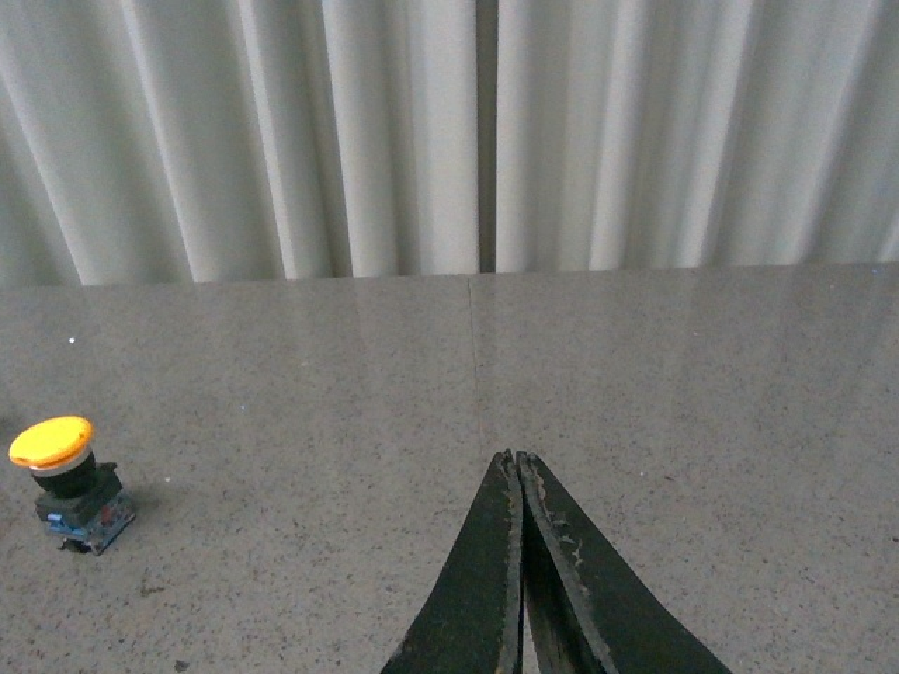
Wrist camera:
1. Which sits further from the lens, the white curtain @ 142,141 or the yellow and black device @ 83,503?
the white curtain
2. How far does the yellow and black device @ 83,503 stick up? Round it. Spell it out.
eight centimetres
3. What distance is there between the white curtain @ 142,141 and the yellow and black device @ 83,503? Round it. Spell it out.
fifty centimetres
